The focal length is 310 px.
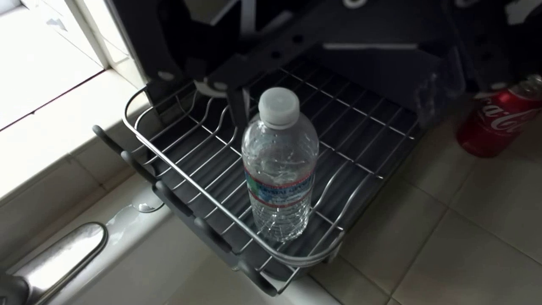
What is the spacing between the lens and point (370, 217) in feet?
1.543

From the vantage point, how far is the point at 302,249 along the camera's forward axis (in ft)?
1.263

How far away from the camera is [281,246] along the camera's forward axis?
384 millimetres

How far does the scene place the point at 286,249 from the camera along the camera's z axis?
0.385 meters

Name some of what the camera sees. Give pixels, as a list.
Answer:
- dish rack (347, 140)

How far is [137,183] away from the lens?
53.3cm

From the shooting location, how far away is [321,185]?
435mm

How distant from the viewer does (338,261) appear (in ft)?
1.425
